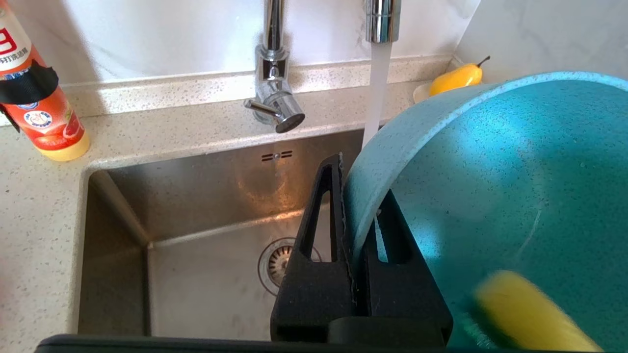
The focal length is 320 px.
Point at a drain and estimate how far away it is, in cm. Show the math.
Location: (275, 254)
Edges: (265, 288), (280, 239)
Size in pixels = sqrt((280 - 265)^2 + (288 - 239)^2) = 51 px
Physical size: about 9.3 cm
Depth = focal length * physical size / size in pixels = 320 * 9.3 / 51 = 58.4 cm
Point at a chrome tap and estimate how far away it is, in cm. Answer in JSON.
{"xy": [277, 112], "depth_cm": 40.6}
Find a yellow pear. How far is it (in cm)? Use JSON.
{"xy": [465, 76], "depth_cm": 50.9}
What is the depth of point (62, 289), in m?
0.306
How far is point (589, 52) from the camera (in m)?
0.428
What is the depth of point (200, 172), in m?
0.473
